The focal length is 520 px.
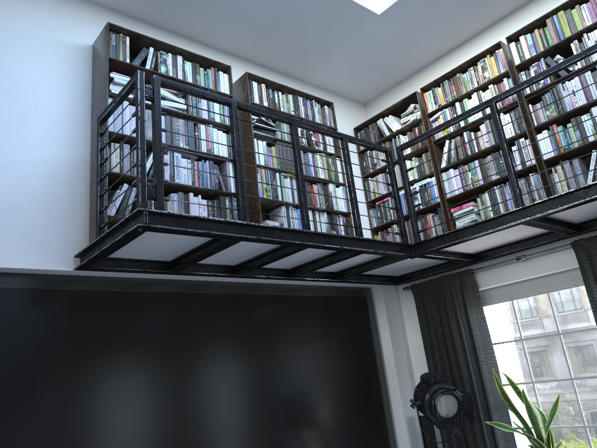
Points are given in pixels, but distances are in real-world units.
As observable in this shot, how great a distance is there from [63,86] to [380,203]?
10.0 ft

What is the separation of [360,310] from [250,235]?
2284 mm

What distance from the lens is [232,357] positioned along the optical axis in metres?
3.87

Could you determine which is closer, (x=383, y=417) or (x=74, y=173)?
(x=74, y=173)

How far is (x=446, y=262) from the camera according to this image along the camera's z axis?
4.79 metres

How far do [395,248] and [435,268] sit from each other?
115 centimetres

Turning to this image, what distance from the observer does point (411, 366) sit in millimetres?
4976

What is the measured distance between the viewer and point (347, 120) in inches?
221

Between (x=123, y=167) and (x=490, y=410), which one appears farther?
(x=490, y=410)

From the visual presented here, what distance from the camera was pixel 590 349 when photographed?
395 cm

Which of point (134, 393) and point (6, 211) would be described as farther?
point (134, 393)

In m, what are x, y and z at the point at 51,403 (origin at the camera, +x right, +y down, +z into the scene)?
(-1.43, 1.17, 3.00)

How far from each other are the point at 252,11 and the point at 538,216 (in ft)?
8.91

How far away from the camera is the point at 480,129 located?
4472 mm

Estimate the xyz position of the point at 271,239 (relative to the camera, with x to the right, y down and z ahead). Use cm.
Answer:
(-16, 22, 309)

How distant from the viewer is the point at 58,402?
3027mm

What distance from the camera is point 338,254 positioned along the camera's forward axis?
3890 mm

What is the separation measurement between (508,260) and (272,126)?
2.28 metres

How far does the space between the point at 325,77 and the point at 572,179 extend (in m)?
2.55

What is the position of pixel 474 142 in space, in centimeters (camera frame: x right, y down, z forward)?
(153, -53, 449)

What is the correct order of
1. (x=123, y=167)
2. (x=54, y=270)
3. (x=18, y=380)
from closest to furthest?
(x=18, y=380) → (x=54, y=270) → (x=123, y=167)

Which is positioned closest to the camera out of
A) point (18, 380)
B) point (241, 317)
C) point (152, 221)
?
point (152, 221)

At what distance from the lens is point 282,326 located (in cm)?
427
